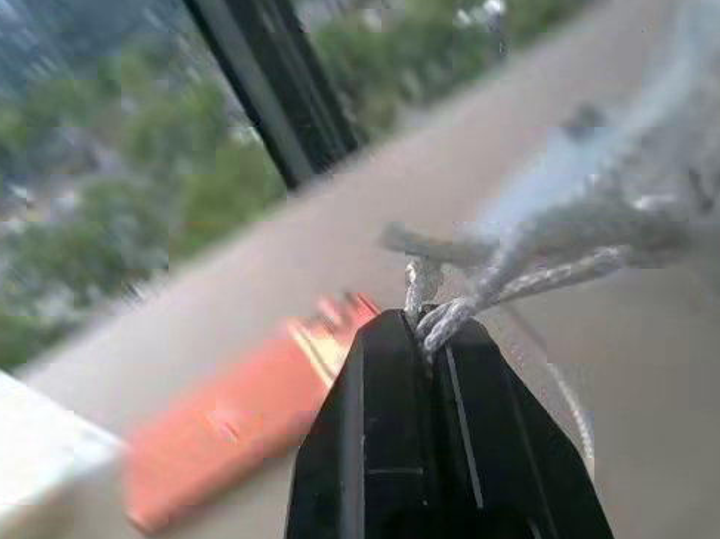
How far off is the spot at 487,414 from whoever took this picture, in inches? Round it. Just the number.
3
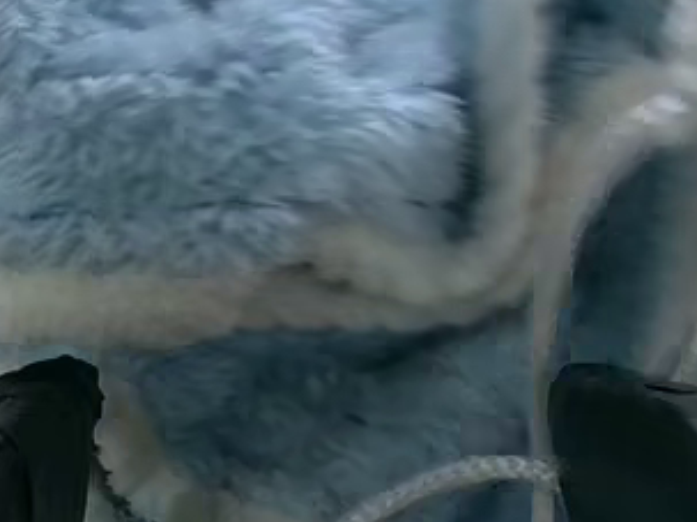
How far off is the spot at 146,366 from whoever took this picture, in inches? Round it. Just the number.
4
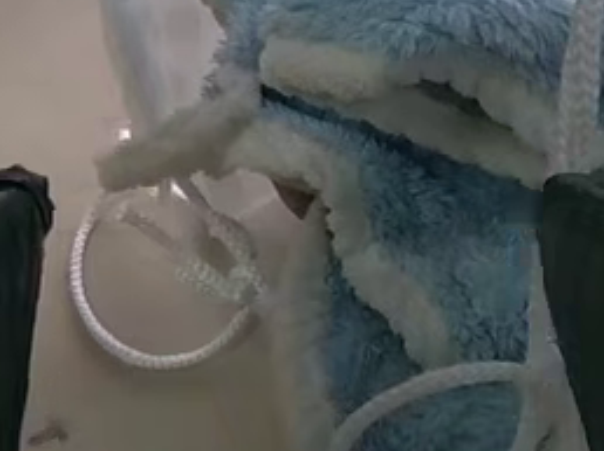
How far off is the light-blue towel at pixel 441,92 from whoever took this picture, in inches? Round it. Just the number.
5
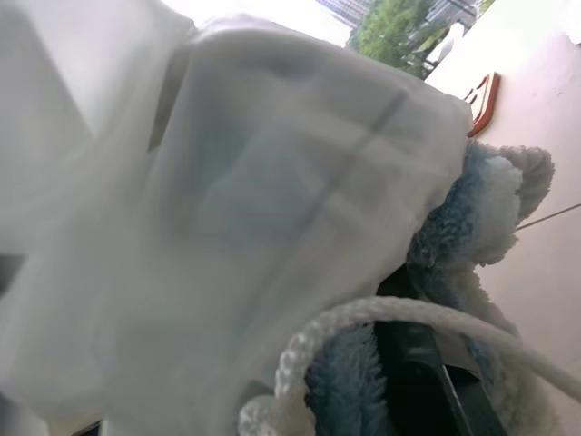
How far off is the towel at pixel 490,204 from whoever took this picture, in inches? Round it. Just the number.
3
